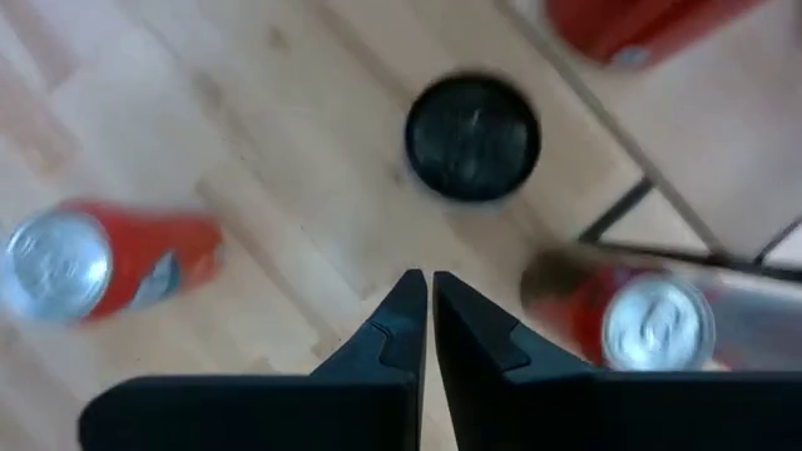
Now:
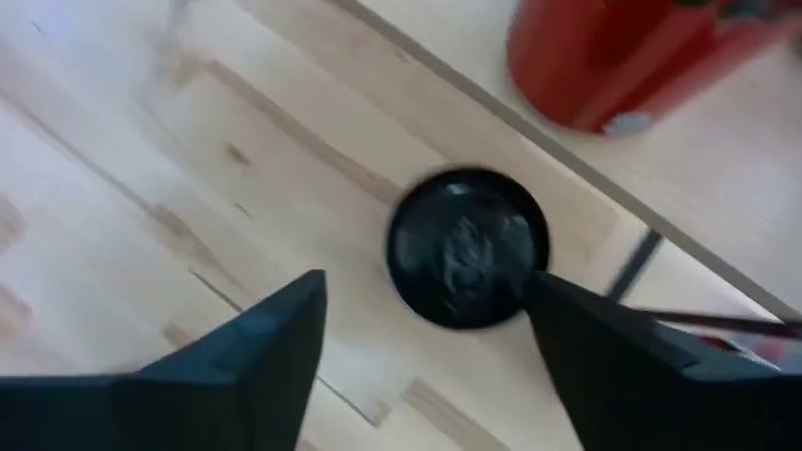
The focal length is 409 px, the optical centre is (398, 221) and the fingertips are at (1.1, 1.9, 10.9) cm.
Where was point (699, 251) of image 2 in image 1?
[671, 192]
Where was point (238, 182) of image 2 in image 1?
[275, 62]
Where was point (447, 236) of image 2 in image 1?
[458, 126]
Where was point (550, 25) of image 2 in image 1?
out of view
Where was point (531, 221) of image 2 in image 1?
[529, 131]
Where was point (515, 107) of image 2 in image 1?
[537, 24]
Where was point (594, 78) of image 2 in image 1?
[609, 8]
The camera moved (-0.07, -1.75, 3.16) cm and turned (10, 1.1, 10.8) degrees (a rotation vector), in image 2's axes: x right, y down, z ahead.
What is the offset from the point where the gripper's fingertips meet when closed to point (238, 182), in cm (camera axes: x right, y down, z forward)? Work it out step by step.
Same point in image 1: (275, 62)
Lens distortion: small
Corrected for the turn = (275, 62) rotated by (-10, -1.1, -10.8) degrees = (252, 164)
Parallax in y = 164 - 182 = -18 px
Pixels from centre = 164 - 221 = -57 px
Depth = (focal length · move down - pixels from centre · move ahead) / parallax = (409 · (-1.75) - (-57) · 3.16) / (-18) = (-715.75 - (-180.12)) / (-18) = -535.63 / (-18) = 29.8 cm
Right of the camera = (x - centre x) · depth / focal length = (238 - 398) · 29.8 / 409 = -11.7 cm
Down from the camera = (y - centre y) · depth / focal length = (182 - 221) · 29.8 / 409 = -2.8 cm
Offset = (right, down, depth) - fingertips = (-11.7, -2.8, 29.8) - (1.1, 1.9, 10.9) = (-12.8, -4.7, 18.9) cm
Between the fingers? no
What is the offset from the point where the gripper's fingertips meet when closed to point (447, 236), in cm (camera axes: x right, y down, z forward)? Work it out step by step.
Same point in image 1: (458, 126)
Lens distortion: small
Corrected for the turn = (458, 126) rotated by (-10, -1.1, -10.8) degrees = (437, 190)
Parallax in y = 190 - 236 = -46 px
Pixels from centre = 190 - 221 = -31 px
Depth = (focal length · move down - pixels from centre · move ahead) / parallax = (409 · (-1.75) - (-31) · 3.16) / (-46) = (-715.75 - (-97.96)) / (-46) = -617.79 / (-46) = 13.4 cm
Right of the camera = (x - centre x) · depth / focal length = (447 - 398) · 13.4 / 409 = 1.6 cm
Down from the camera = (y - centre y) · depth / focal length = (236 - 221) · 13.4 / 409 = 0.5 cm
Offset = (right, down, depth) - fingertips = (1.6, 0.5, 13.4) - (1.1, 1.9, 10.9) = (0.5, -1.4, 2.5) cm
Between the fingers? no
